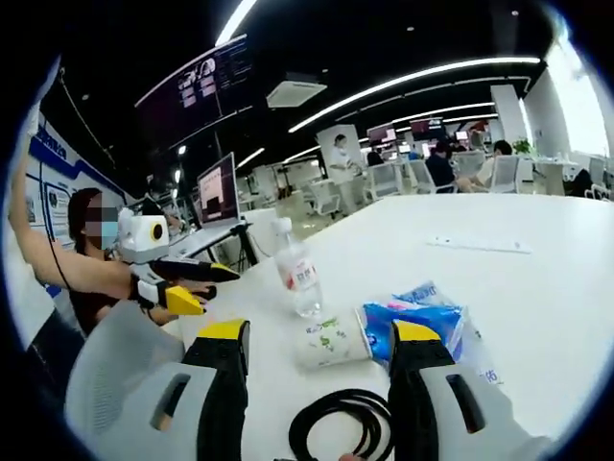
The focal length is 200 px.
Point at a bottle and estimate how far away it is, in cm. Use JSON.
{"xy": [295, 266], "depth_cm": 30.9}
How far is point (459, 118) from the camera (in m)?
3.972
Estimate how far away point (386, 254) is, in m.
0.489
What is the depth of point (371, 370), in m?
0.204
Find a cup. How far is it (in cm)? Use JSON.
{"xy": [336, 340], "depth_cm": 20.9}
